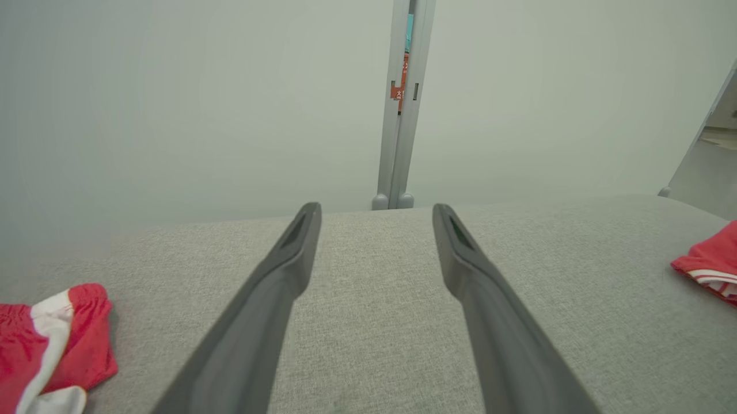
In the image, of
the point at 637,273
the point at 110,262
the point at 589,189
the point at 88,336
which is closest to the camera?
the point at 88,336

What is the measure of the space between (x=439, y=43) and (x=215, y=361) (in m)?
0.632

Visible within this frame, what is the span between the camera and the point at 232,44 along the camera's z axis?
19.09 inches

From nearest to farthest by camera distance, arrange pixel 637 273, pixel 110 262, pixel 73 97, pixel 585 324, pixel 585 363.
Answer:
pixel 585 363 < pixel 585 324 < pixel 110 262 < pixel 637 273 < pixel 73 97

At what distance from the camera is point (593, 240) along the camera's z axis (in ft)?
1.114

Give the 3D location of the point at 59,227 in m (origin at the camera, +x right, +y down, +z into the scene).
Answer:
(-0.658, 0.065, 0.563)

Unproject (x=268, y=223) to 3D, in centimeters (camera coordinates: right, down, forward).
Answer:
(-12.2, 3.2, 33.9)

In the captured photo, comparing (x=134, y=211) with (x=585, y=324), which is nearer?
(x=585, y=324)

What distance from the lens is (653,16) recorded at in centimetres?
61.7

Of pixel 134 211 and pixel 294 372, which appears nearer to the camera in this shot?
pixel 294 372

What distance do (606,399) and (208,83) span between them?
2.135ft

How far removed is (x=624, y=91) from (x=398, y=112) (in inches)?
23.88

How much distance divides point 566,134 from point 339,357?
808 mm

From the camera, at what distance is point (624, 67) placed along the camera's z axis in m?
0.666

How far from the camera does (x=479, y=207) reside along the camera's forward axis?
419 millimetres

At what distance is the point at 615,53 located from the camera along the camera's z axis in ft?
2.114

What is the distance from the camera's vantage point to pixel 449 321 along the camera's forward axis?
0.714 ft

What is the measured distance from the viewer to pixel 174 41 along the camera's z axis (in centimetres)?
46.3

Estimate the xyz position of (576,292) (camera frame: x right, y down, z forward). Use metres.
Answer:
(0.191, 0.088, 0.253)

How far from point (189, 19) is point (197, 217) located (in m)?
0.389

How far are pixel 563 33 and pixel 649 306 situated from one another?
604 mm

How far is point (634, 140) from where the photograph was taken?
787mm

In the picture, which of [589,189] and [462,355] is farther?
[589,189]
